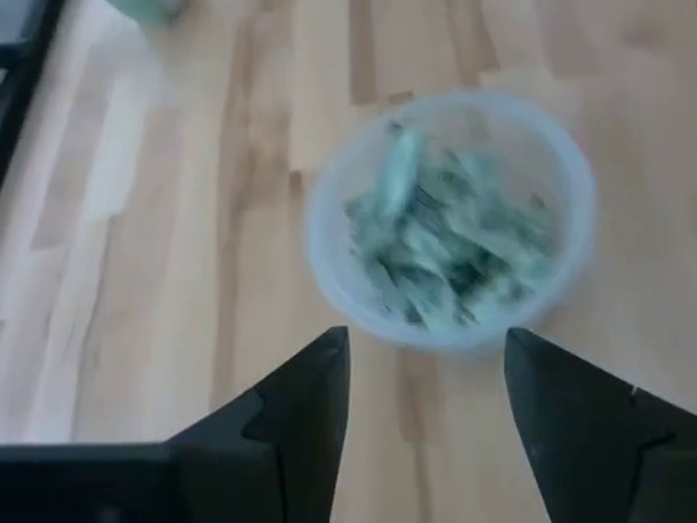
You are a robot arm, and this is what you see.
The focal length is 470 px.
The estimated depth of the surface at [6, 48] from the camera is 46.3 centimeters.
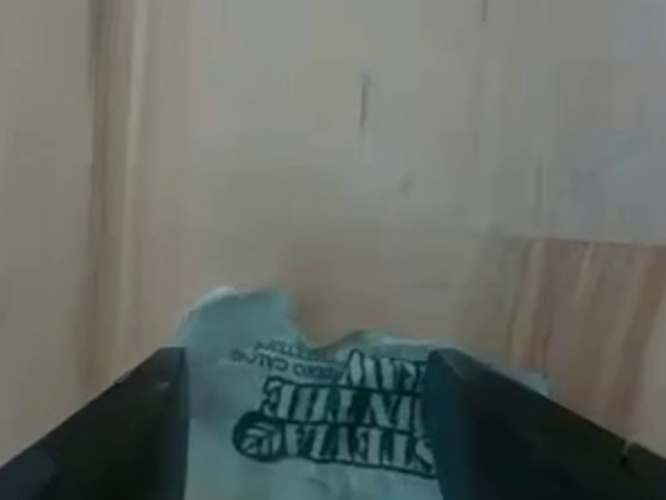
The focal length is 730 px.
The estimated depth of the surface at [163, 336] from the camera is 10.3 centimeters.
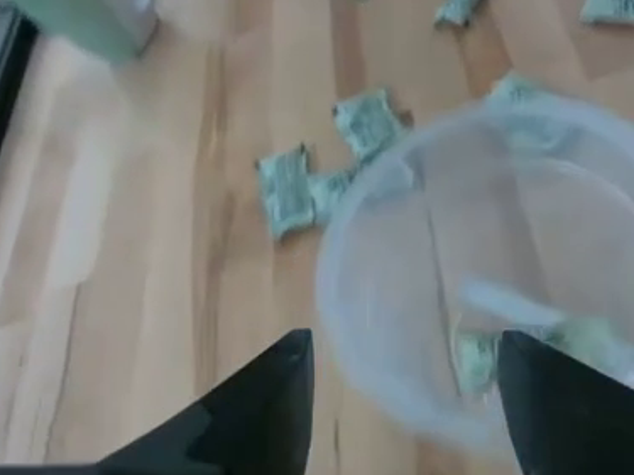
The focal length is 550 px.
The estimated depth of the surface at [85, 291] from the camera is 35.4 centimeters.
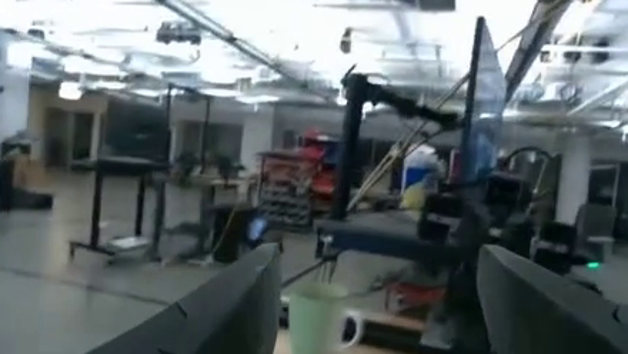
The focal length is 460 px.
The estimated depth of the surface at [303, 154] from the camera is 410.2 centimeters.
